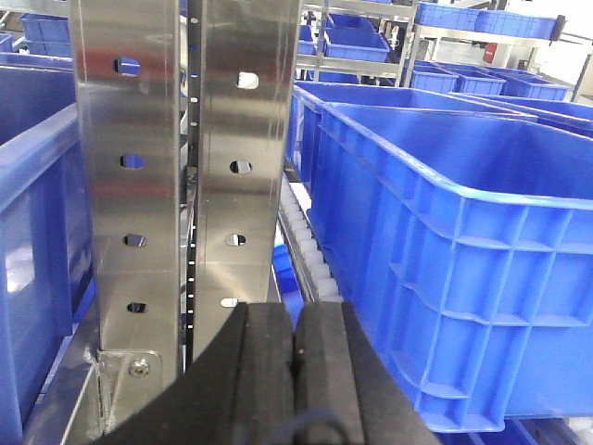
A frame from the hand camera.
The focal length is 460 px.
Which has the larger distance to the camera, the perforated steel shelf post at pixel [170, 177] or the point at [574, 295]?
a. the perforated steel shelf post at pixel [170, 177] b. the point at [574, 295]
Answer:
b
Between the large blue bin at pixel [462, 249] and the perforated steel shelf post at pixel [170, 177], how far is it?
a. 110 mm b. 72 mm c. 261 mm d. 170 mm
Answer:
d
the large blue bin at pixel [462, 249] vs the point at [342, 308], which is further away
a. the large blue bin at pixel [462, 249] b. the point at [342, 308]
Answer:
a
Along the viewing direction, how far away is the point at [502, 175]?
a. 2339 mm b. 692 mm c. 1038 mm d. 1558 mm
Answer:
b
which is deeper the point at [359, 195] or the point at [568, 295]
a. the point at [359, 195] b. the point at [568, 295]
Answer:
a
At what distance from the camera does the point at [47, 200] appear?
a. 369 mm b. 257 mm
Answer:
b
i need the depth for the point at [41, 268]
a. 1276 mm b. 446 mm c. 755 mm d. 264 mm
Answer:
d
